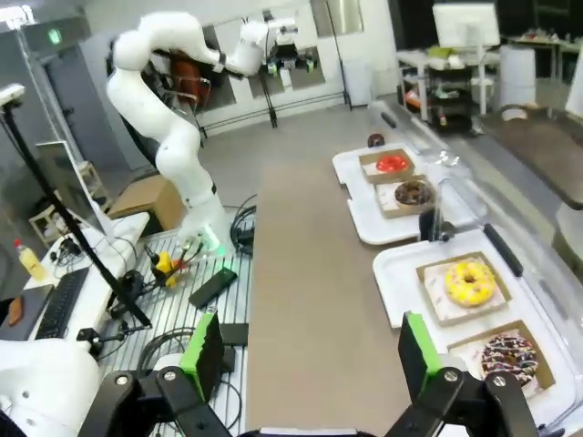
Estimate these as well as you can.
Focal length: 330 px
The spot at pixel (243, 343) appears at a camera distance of 0.741 meters.
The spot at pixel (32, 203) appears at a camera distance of 2.354 meters.
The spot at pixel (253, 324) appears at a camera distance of 0.614 meters.
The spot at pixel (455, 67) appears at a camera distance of 2.757 meters.
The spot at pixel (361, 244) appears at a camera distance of 0.725 meters.
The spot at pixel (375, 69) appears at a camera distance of 3.917 meters.
